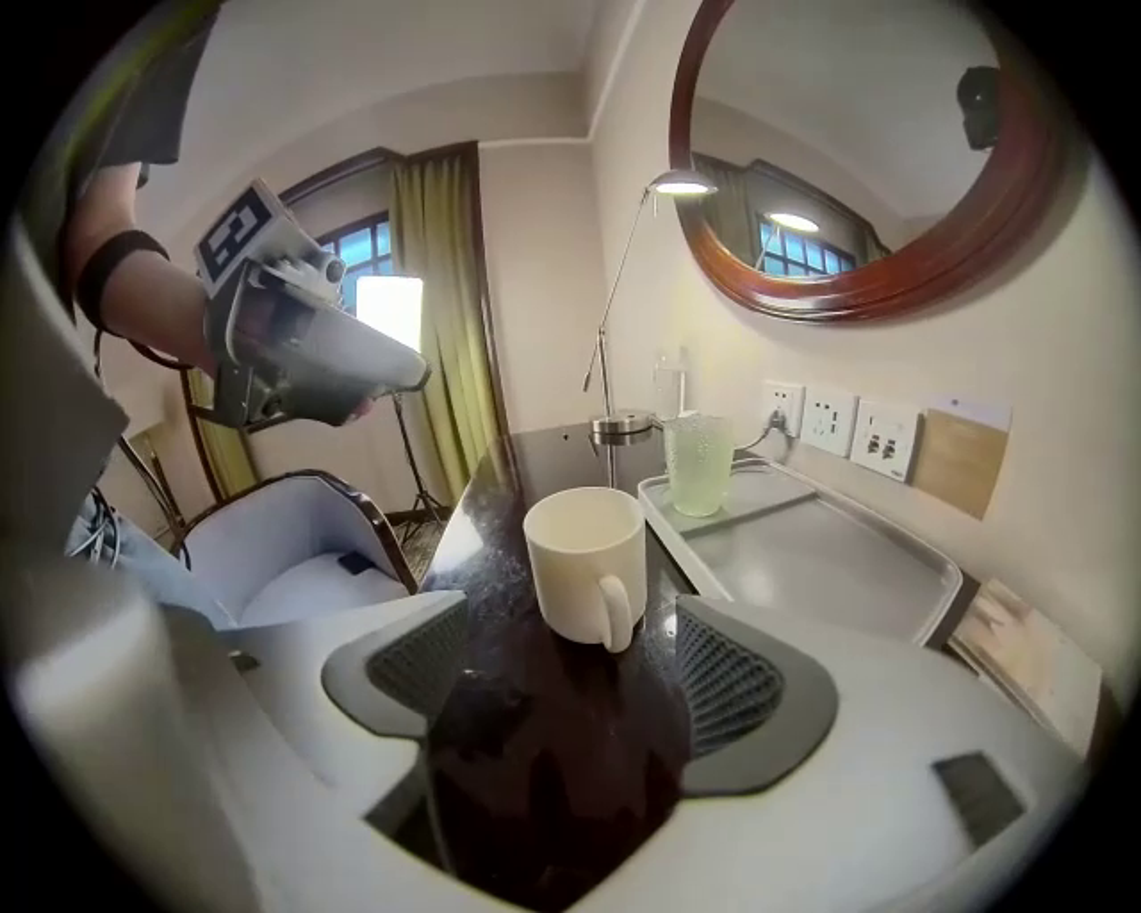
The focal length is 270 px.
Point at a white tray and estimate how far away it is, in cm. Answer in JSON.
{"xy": [787, 542], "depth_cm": 22.1}
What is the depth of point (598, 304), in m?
1.241
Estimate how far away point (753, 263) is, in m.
0.371
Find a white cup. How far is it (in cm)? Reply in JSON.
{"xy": [583, 534], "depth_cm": 20.1}
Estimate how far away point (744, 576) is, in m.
0.199
